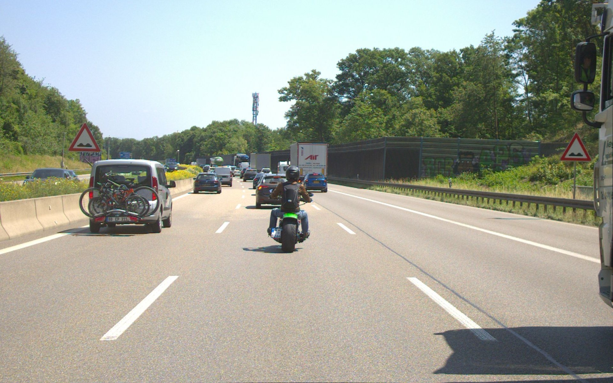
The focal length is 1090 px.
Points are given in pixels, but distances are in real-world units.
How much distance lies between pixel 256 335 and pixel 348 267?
7564 mm

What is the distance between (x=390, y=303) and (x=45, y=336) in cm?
441

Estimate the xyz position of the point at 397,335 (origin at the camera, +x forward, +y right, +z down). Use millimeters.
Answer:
(10453, 889, 1402)

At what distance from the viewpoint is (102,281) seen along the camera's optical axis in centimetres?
1507

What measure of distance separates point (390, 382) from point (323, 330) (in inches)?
111

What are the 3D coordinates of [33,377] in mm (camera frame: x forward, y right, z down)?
(8226, -2040, 1419)

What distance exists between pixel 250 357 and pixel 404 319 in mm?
2885

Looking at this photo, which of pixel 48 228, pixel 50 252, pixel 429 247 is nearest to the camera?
pixel 50 252

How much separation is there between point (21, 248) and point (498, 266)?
9317 mm

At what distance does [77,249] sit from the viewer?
70.1 ft

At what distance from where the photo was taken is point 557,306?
12785mm

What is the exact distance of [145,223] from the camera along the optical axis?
25935 millimetres

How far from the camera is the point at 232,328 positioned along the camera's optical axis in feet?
35.4

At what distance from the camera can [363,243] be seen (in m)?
24.4

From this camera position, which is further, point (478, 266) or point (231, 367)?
point (478, 266)

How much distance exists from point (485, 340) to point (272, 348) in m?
2.04

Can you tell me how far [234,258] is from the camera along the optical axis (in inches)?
764

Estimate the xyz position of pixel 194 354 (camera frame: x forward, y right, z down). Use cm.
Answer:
(927, -93, 140)

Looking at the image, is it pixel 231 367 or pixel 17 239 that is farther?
pixel 17 239

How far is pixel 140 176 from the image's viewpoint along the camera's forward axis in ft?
83.7

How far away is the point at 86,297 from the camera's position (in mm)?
13265

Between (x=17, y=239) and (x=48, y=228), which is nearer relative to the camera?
(x=17, y=239)

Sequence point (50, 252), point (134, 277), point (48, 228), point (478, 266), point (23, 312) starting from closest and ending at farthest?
point (23, 312) → point (134, 277) → point (478, 266) → point (50, 252) → point (48, 228)
